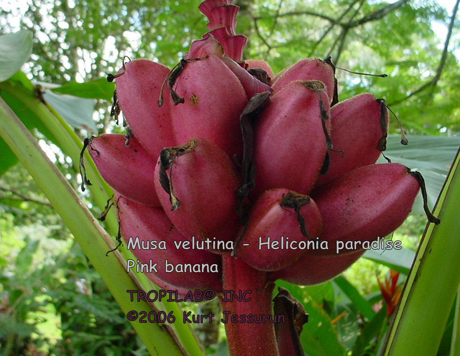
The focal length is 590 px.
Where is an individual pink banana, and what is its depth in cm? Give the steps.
Pixel: (365, 204)
Edge pixels: (320, 238), (415, 177)
Span in pixels = sqrt((415 - 320)^2 + (238 - 177)^2) = 113 px
True span: about 5.8 cm
Depth = focal length * true span / span in pixels = 590 * 5.8 / 113 = 30.3 cm
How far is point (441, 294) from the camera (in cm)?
32.1
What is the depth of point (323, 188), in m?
0.320
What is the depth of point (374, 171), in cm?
30.7
